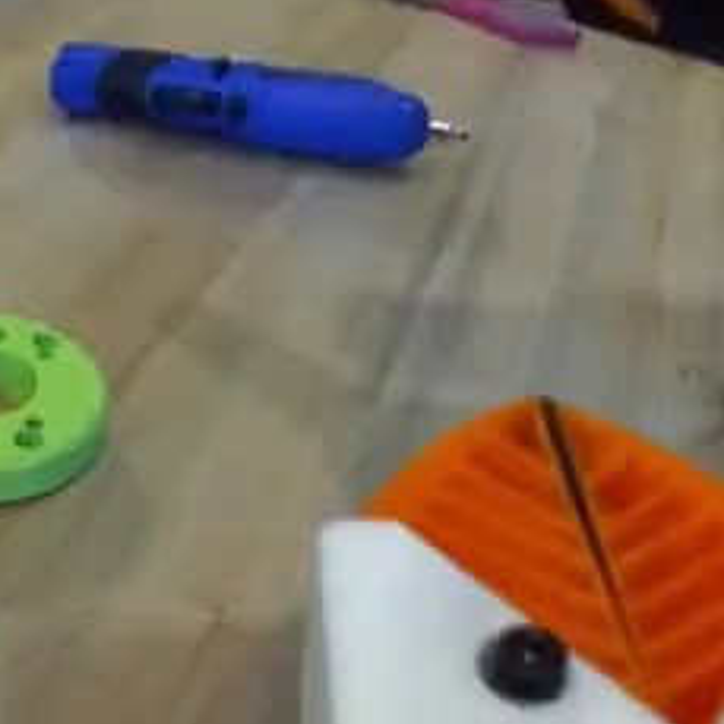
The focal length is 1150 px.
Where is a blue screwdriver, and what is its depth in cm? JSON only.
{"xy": [241, 109], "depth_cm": 60.9}
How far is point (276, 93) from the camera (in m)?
0.610
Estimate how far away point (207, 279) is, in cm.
52.2
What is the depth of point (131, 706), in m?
0.332
